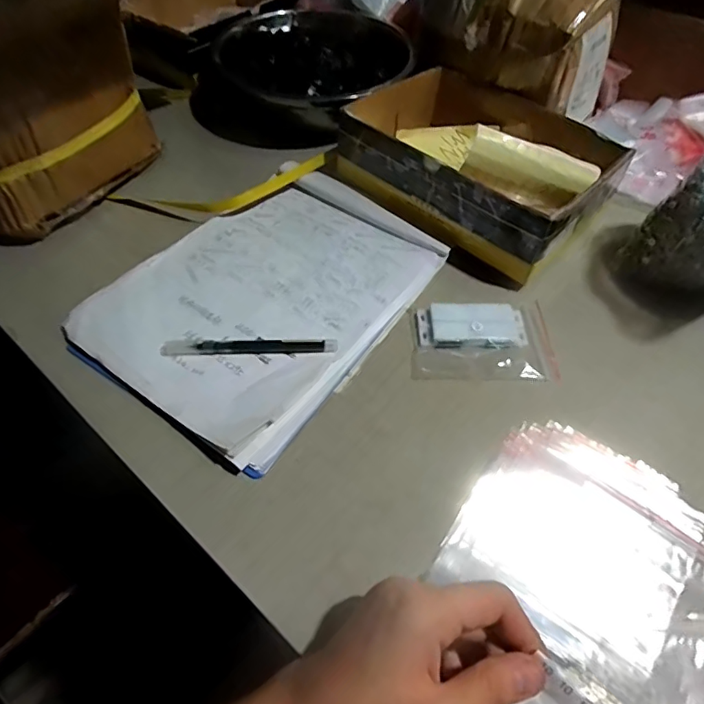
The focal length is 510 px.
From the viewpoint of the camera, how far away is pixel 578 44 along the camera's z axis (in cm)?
51.8

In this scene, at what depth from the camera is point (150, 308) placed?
0.440m

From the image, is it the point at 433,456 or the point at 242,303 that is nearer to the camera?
the point at 433,456

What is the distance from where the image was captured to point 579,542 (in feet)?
1.105

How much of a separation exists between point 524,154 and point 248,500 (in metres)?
0.372

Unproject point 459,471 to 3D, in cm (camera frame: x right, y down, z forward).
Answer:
(7.8, 8.7, 37.2)

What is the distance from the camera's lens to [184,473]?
36.6cm

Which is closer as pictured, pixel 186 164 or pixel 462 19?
pixel 462 19

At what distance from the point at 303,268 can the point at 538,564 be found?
1.016ft

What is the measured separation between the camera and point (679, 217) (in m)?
0.441

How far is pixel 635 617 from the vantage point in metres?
0.312

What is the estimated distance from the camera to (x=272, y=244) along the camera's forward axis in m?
0.499

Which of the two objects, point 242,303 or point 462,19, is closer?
point 242,303

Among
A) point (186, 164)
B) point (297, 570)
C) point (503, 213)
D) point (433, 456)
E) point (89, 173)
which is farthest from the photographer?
point (186, 164)

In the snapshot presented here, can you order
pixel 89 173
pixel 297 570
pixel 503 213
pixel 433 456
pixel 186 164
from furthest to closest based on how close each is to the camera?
pixel 186 164 > pixel 89 173 > pixel 503 213 > pixel 433 456 > pixel 297 570

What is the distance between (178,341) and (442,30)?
1.485ft

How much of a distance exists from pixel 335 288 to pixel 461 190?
143mm

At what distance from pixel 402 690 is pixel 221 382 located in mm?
244

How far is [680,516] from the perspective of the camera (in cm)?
34.9

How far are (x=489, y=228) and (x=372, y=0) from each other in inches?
16.50

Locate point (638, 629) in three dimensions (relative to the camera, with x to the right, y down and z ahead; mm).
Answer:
(172, 167, 308)

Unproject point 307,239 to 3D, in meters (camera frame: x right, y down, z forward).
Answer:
(-0.043, -0.111, 0.502)

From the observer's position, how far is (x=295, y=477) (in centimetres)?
37.0
